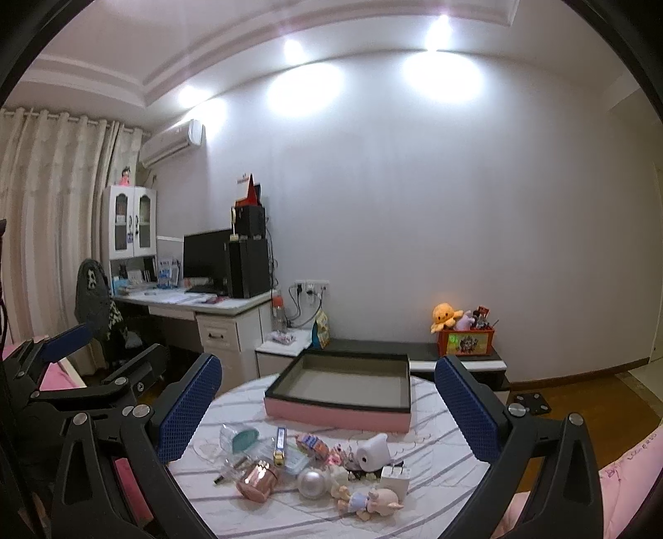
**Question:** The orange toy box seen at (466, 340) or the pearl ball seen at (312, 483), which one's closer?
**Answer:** pearl ball

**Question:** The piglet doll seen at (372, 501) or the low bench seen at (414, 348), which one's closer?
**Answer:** piglet doll

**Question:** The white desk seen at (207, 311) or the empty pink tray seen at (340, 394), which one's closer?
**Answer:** empty pink tray

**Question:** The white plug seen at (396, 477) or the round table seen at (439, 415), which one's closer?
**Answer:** white plug

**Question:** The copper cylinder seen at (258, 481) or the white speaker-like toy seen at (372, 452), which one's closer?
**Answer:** copper cylinder

